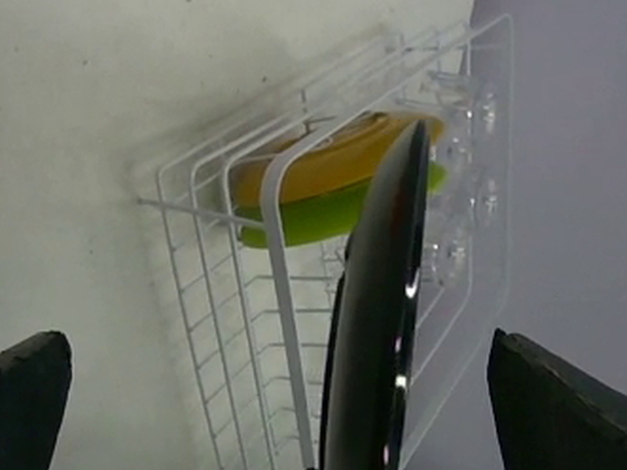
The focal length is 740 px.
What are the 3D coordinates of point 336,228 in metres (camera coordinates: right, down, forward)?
(0.014, -0.004, 0.456)

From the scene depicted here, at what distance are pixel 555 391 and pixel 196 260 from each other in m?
0.420

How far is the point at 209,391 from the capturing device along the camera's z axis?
0.544 m

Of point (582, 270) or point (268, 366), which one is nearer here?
point (268, 366)

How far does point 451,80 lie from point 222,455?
1.261 feet

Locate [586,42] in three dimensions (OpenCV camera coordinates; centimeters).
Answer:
(32.7, -23.0, 89.1)

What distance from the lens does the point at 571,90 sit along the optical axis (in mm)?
888

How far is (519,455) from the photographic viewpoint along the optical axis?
12.6 cm

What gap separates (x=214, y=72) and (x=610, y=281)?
0.539 meters

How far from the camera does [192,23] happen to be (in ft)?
1.562

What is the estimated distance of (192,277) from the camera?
1.674 feet

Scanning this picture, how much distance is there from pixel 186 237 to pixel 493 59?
581mm

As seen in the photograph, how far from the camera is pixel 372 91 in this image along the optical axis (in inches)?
27.84

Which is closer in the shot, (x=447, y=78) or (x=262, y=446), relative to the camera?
(x=262, y=446)

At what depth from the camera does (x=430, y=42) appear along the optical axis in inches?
32.18

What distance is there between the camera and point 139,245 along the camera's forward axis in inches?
18.15

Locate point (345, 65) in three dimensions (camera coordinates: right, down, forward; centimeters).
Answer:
(2.8, -15.0, 66.0)

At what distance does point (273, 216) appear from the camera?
382mm

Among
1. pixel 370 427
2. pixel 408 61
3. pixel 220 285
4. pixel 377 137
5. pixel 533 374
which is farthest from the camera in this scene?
pixel 408 61

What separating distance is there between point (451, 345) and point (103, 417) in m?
0.526

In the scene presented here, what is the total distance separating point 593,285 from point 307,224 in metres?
0.500

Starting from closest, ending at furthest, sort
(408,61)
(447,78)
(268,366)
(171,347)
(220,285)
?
(171,347) < (220,285) < (268,366) < (447,78) < (408,61)
